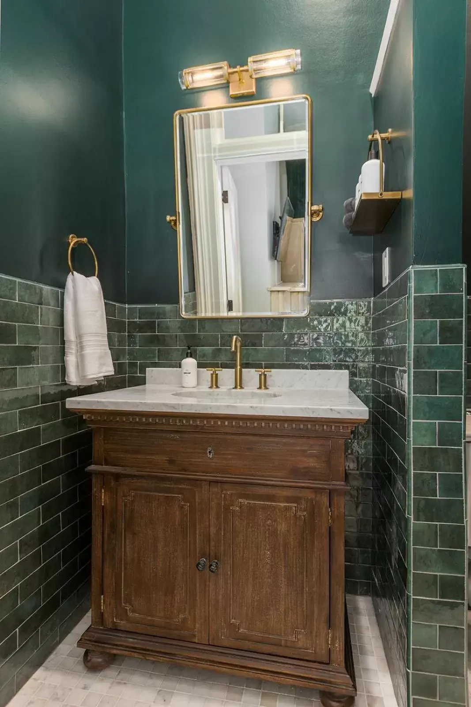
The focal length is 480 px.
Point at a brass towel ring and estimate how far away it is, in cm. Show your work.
Location: (75, 243)
Edges: (69, 235), (97, 276)
Span in the image = √((97 − 69)² + (276 − 235)²) = 50 px
Real span ≈ 17.4 cm
Depth = focal length × real span / span in the image = 480 × 17.4 / 50 = 167.0 cm
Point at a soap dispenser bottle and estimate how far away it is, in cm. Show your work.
Location: (371, 174)
Edges: (369, 193), (374, 150)
Span in the image = √((374 − 369)² + (193 − 150)²) = 43 px
Real span ≈ 13.9 cm
Depth = focal length × real span / span in the image = 480 × 13.9 / 43 = 155.2 cm
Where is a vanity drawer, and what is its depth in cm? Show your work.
Location: (218, 453)
Edges: (103, 447), (328, 459)
Span in the image = √((328 − 103)² + (459 − 447)²) = 225 px
Real span ≈ 66.6 cm
Depth = focal length × real span / span in the image = 480 × 66.6 / 225 = 142.1 cm
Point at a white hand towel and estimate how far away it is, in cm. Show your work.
Location: (84, 332)
Edges: (79, 274), (89, 384)
Span in the image = √((89 − 79)² + (384 − 274)²) = 110 px
Real span ≈ 37.7 cm
Depth = focal length × real span / span in the image = 480 × 37.7 / 110 = 164.5 cm
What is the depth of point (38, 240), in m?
1.530
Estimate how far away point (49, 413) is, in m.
1.580
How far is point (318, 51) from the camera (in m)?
1.844
